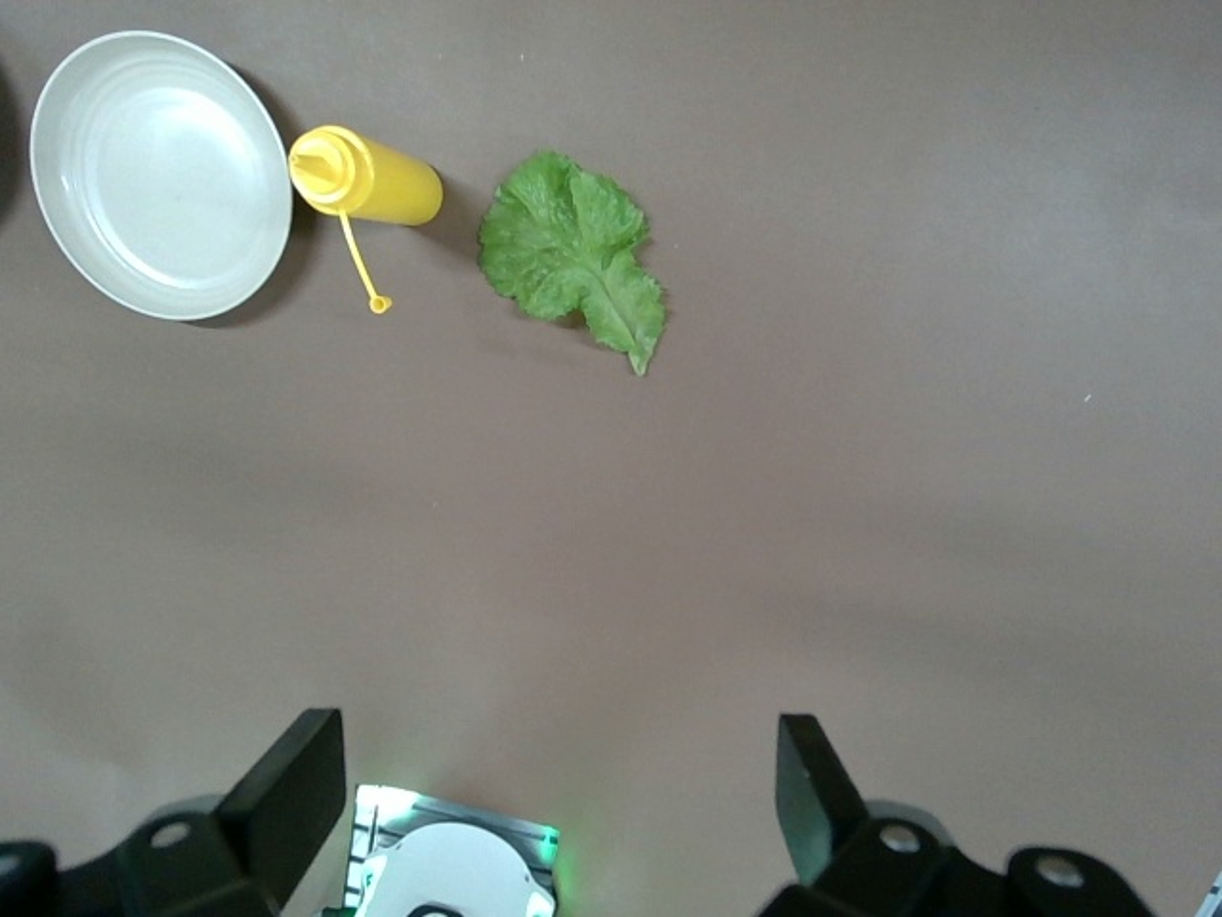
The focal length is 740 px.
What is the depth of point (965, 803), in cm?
64.9
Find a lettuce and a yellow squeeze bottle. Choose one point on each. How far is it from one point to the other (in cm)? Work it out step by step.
Lettuce: pixel (562, 230), depth ≈ 53.6 cm
Yellow squeeze bottle: pixel (350, 176), depth ≈ 40.6 cm
Difference across the image ≈ 10.8 cm
Depth difference = 53.6 − 40.6 = 13.0 cm
Distance = √(difference across the image² + depth difference²) = √(10.8² + 13.0²) = 16.9 cm
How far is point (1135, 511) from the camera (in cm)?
56.8
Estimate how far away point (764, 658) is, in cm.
62.7
